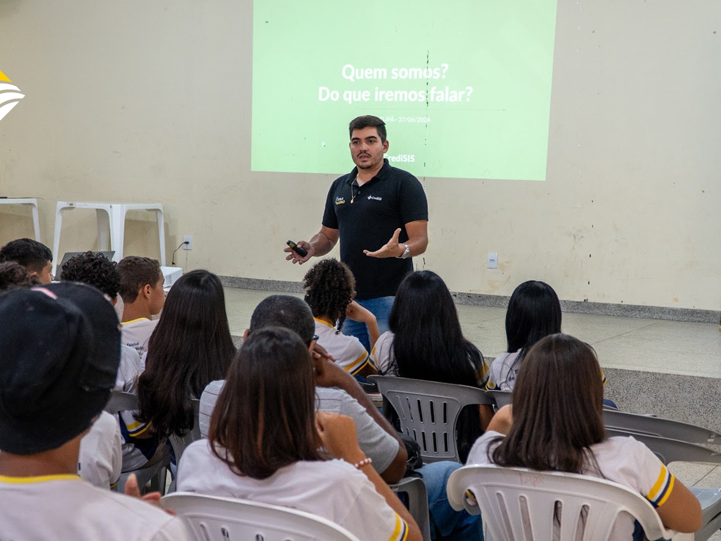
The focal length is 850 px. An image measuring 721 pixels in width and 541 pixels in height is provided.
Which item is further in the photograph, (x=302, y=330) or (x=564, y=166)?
(x=564, y=166)

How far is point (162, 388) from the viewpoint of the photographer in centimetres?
239

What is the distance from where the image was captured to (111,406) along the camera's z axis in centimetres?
241

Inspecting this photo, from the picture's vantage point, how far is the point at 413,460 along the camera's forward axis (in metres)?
2.25

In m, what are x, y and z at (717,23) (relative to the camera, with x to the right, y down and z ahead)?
(2.45, -1.69, 5.82)

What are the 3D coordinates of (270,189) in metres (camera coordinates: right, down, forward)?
(-0.77, -0.69, 7.21)

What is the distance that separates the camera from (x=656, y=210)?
240 inches

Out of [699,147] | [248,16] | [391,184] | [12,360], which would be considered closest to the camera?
[12,360]

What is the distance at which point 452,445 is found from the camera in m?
2.77

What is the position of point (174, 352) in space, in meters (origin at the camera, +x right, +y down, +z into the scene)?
(-0.53, 0.23, 2.42)

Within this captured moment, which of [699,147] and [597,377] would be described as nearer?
[597,377]

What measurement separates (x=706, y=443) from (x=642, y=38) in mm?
4413

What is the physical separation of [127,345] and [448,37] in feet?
14.9

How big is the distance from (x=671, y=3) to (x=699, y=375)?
3.00 meters

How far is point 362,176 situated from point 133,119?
4.30 m

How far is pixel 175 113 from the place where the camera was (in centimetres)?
747

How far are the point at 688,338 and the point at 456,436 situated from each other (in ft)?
10.3

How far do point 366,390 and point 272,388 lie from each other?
1.40m

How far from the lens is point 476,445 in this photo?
1.97 m

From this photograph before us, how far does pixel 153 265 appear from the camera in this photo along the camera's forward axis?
3.04m

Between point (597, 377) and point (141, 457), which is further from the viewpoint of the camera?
point (141, 457)

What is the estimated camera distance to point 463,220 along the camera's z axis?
21.9 feet

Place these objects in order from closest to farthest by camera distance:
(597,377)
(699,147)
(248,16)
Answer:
(597,377)
(699,147)
(248,16)
